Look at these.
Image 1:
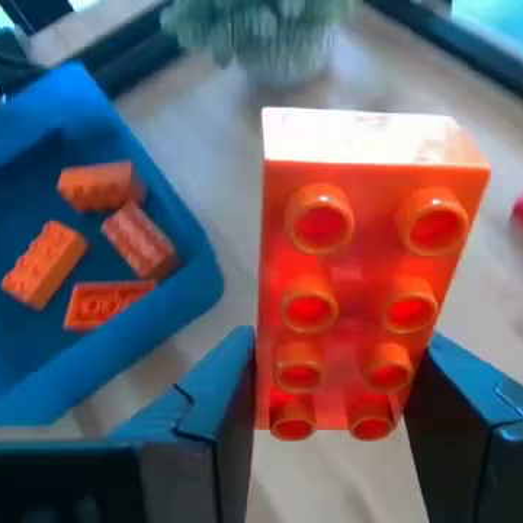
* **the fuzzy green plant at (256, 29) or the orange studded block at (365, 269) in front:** orange studded block
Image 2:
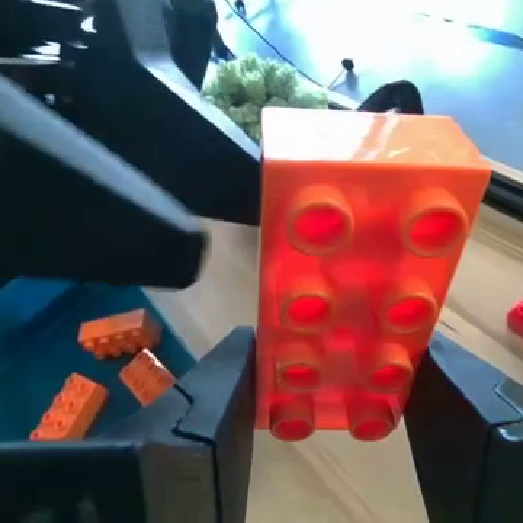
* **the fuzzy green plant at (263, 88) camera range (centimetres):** 38.1
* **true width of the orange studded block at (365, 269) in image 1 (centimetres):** 3.2
